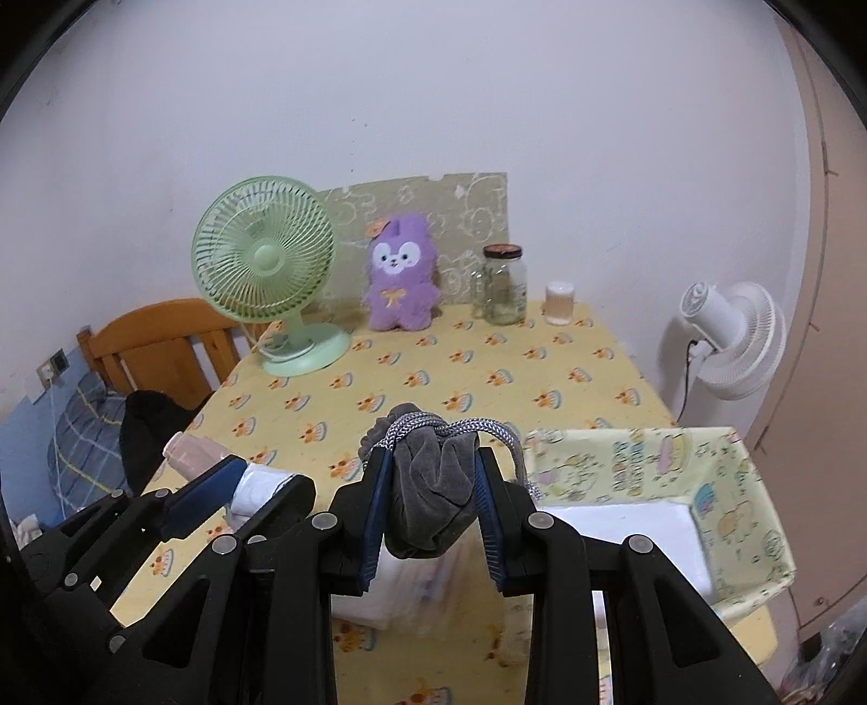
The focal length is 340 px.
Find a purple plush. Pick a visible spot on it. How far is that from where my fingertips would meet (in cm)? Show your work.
Where the fingertips would meet: at (433, 465), depth ≈ 12.9 cm
Purple plush: at (401, 294), depth ≈ 58.7 cm
Forward = object depth - fingertip depth = 58.7 - 12.9 = 45.8 cm
Right of the fingertips ≈ -5.3 cm
Down from the fingertips ≈ -17.8 cm
Distance = sqrt(forward^2 + right^2 + down^2) = sqrt(45.8^2 + (-5.3)^2 + (-17.8)^2) = 49.4 cm
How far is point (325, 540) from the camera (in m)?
0.070
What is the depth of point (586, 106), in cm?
45.5
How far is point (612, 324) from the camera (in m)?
0.718
